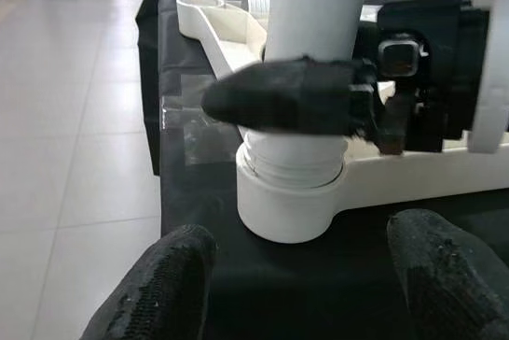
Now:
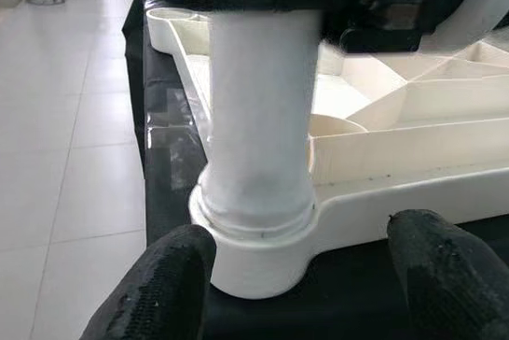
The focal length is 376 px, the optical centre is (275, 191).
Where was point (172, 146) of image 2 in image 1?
[186, 126]
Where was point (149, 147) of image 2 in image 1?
[163, 128]
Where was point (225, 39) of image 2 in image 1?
moved
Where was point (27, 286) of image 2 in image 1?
[35, 268]
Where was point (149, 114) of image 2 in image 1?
[164, 97]
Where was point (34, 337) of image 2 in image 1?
[41, 317]
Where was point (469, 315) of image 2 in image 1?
on the gripper
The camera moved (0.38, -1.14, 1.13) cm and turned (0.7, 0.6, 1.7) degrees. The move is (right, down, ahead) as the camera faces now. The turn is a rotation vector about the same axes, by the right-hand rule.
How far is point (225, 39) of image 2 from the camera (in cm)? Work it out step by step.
Match in image 1: it moved, so can't triangulate
Estimated depth ≈ 12.4 cm
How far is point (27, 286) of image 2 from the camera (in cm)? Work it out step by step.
Match in image 1: (35, 268)
Lens distortion: small
Corrected for the turn = (35, 268) rotated by (-0.7, -0.6, -1.7) degrees = (31, 281)
Parallax in y = 281 − 286 = -5 px, too small to triangulate
Estimated depth ≈ 89.8 cm
